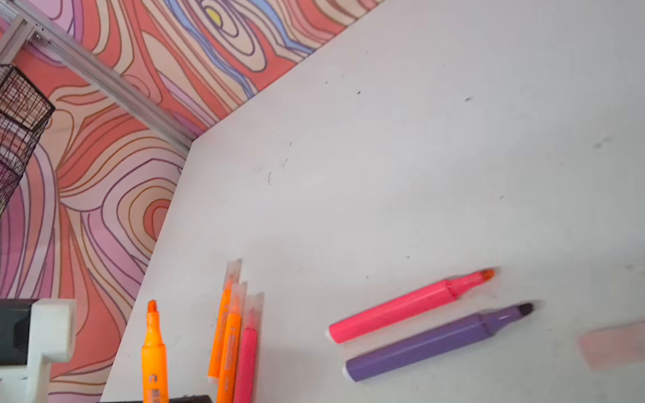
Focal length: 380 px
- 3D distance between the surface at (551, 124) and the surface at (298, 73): 15.2 inches.
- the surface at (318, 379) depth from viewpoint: 12.1 inches.
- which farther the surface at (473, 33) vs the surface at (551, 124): The surface at (473, 33).
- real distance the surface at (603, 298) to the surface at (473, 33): 9.9 inches.
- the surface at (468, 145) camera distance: 13.5 inches.
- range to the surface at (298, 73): 24.3 inches.
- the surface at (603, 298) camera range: 9.3 inches.
